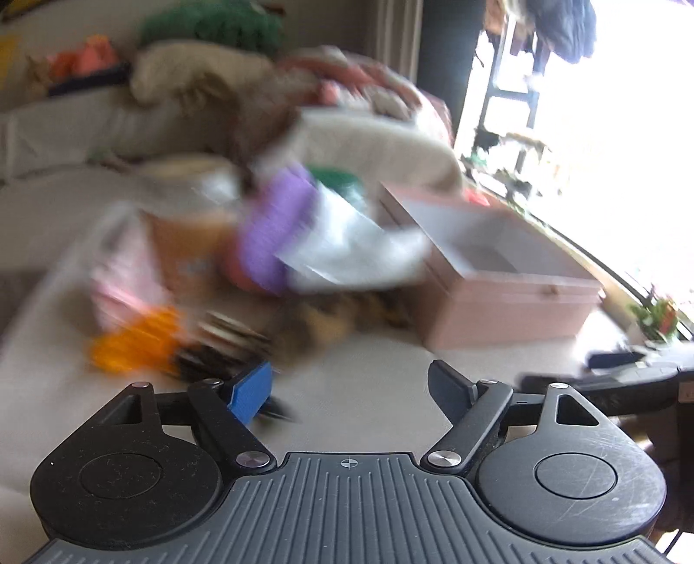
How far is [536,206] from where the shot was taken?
208.4cm

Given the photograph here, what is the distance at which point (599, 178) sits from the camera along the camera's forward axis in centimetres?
171.6

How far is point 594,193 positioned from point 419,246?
2.437m

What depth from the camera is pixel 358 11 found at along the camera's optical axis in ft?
2.980

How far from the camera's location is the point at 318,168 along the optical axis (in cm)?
31.2

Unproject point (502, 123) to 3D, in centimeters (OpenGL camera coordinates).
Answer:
(144.1, 152.5, -252.3)

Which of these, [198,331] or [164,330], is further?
[198,331]

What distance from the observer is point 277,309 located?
0.248m

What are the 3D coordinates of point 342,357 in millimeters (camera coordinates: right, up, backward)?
(-4, -48, -218)

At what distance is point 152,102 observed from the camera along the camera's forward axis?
0.726 m

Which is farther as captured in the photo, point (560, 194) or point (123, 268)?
point (560, 194)

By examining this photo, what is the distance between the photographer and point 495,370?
229 millimetres

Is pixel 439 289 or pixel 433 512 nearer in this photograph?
pixel 433 512

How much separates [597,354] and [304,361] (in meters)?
0.256

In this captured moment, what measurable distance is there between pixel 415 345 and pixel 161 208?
211 mm

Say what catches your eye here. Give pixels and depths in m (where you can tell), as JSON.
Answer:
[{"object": "tissue", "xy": [347, 247]}, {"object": "purple sponge", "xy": [273, 225], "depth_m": 0.234}]

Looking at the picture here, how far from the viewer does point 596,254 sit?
1.755 metres

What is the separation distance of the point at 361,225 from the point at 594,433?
24.9 centimetres
